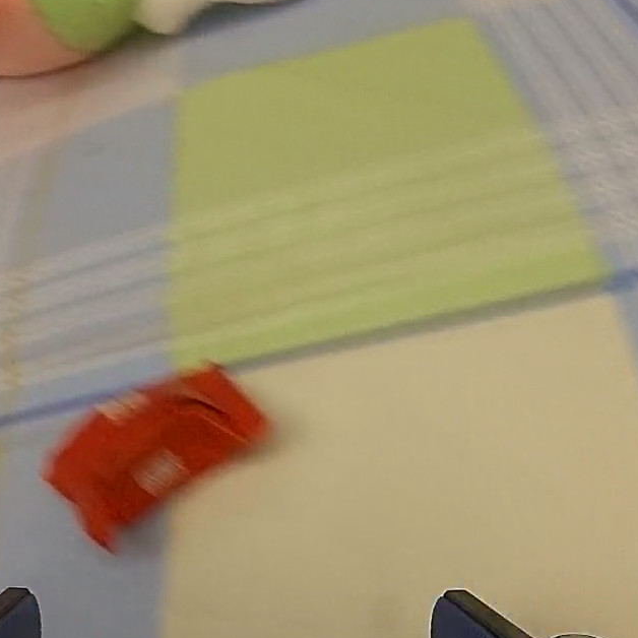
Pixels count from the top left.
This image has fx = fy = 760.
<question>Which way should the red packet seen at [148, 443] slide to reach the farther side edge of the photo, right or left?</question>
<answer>right</answer>
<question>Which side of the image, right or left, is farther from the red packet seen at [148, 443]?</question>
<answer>right</answer>
